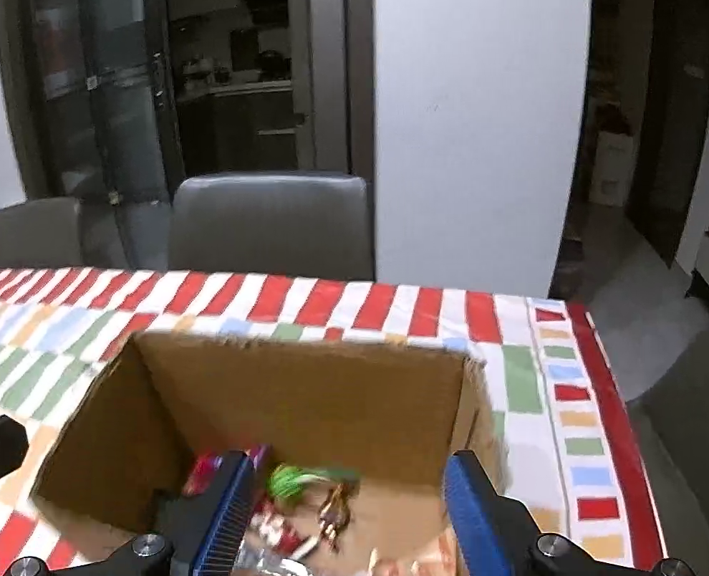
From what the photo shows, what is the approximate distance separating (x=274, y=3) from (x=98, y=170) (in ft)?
7.266

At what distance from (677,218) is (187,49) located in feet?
12.747

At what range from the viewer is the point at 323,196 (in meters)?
0.715

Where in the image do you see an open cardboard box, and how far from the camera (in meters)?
[301,400], 0.288 meters

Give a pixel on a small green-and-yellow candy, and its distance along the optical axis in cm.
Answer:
(297, 482), 30.6 cm

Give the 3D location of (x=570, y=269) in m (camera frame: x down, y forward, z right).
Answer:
(-0.104, 1.791, 0.950)

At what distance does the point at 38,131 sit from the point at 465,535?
85.88 inches

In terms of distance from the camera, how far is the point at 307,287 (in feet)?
2.008

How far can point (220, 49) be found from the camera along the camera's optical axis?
3.228 meters

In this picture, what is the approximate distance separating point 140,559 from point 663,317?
2342 millimetres

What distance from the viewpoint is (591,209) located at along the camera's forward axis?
9.670ft

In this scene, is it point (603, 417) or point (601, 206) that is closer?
point (603, 417)

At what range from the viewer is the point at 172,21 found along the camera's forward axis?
9.903 ft

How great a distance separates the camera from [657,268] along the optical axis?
2230 millimetres

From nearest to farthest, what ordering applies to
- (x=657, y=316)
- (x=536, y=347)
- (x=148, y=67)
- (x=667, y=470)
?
(x=536, y=347) < (x=667, y=470) < (x=148, y=67) < (x=657, y=316)

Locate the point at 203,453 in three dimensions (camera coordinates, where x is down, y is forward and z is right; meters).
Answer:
(0.137, 0.338, -0.128)

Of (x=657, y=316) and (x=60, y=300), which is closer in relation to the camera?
(x=60, y=300)

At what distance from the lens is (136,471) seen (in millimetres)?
268

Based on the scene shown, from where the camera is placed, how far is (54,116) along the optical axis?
1487 mm
